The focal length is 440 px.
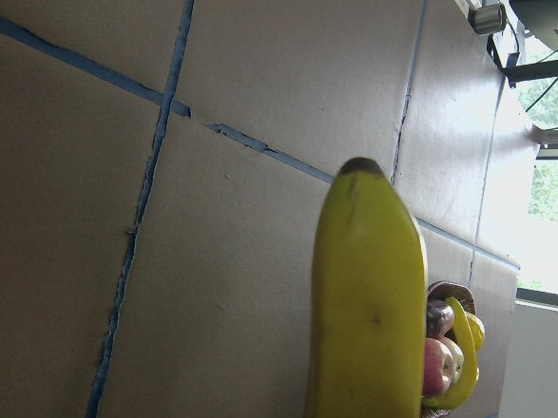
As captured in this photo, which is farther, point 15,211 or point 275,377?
point 275,377

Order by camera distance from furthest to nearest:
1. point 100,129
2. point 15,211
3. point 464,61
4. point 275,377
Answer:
point 464,61, point 275,377, point 100,129, point 15,211

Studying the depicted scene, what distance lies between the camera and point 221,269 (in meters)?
0.43

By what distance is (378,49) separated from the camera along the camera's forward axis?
23.95 inches

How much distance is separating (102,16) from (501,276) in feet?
3.63

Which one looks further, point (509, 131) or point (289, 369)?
point (509, 131)

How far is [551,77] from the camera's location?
110.5 cm

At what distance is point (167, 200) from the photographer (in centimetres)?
37.7

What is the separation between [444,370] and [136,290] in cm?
47.9

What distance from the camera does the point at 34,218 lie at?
30.0cm

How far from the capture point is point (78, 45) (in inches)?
12.32

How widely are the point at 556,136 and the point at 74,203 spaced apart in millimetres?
1369

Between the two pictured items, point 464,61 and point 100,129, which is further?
point 464,61

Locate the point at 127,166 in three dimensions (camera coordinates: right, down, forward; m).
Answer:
(-0.119, -0.033, 0.348)

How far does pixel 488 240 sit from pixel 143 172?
893mm

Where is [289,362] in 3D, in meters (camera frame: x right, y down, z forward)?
(0.012, 0.179, 0.514)

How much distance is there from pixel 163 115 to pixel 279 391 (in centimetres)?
33.2

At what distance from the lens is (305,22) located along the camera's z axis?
492 millimetres

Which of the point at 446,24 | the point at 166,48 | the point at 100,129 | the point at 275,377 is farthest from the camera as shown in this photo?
the point at 446,24

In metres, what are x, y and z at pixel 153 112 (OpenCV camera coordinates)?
(-0.102, -0.079, 0.361)

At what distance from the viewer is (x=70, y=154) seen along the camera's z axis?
0.32 metres

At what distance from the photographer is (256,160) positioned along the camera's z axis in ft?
1.48

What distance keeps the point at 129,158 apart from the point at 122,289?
10.4 centimetres
